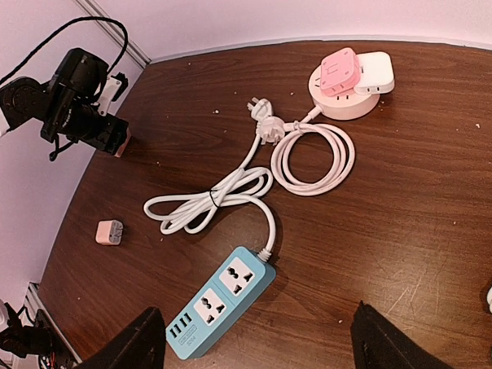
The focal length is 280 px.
quick one: does the white plug located at (261, 111) move right or left to get to the beige cube plug located at (109, 230)?
left
In terms of horizontal position, does the gripper sit left of the teal power strip? Answer yes or no.
no
The gripper should line up with the white plug located at (261, 111). Does that mean moving down or up in the image?
up
